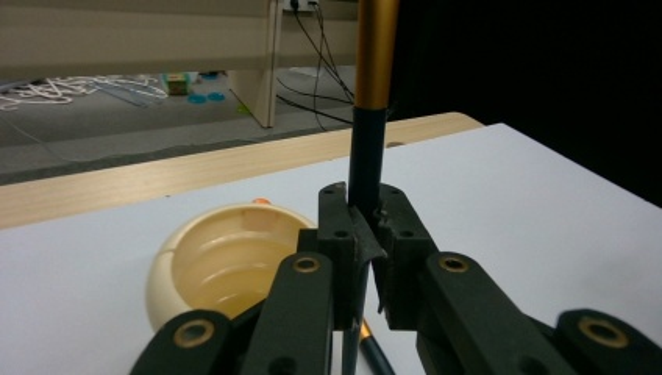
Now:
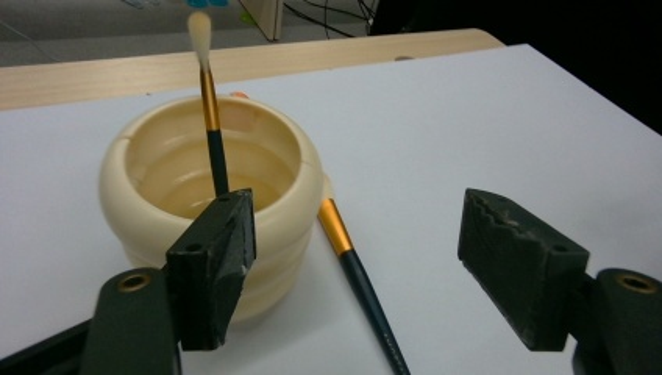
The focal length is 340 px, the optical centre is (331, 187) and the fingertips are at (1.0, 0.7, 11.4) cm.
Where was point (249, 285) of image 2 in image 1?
out of view
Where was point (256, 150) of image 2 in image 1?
[275, 247]
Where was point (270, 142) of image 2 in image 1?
[288, 239]
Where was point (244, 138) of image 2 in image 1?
[265, 237]
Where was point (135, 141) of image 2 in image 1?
[177, 252]
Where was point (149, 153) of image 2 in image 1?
[184, 260]
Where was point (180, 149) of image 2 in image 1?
[209, 251]
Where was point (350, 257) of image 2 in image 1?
[370, 343]
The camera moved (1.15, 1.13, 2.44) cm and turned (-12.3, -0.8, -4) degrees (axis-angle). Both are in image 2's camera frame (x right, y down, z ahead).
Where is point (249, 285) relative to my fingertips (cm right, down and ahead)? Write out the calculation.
In image 1: out of view, so can't triangulate
Depth by eye ~ 16.7 cm
Right of the camera = (x - centre x) * depth / focal length = (249 - 331) * 16.7 / 340 = -4.0 cm
Down from the camera = (y - centre y) * depth / focal length = (285 - 187) * 16.7 / 340 = 4.8 cm
From the fingertips = (right, down, depth) - fingertips = (-4.0, 4.8, 16.7) - (1.0, 0.7, 11.4) = (-5.0, 4.1, 5.3) cm
If I closed now, would that point be between the fingertips? no
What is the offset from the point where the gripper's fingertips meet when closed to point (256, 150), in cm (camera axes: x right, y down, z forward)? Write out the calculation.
In image 1: (275, 247)
Lens distortion: small
Corrected for the turn = (275, 247) rotated by (12.3, 0.8, 4) degrees = (279, 170)
Parallax in x = 279 - 256 = 23 px
Pixels from centre = 279 - 331 = -52 px
Depth = (focal length * move right - pixels from centre * move ahead) / parallax = (340 * 1.15 - (-52) * 2.44) / 23 = (391 - (-126.88)) / 23 = 517.88 / 23 = 22.5 cm
Right of the camera = (x - centre x) * depth / focal length = (256 - 331) * 22.5 / 340 = -5.0 cm
Down from the camera = (y - centre y) * depth / focal length = (150 - 187) * 22.5 / 340 = -2.4 cm
From the fingertips = (right, down, depth) - fingertips = (-5.0, -2.4, 22.5) - (1.0, 0.7, 11.4) = (-6.0, -3.1, 11.1) cm
If I closed now, would that point be between the fingertips? no
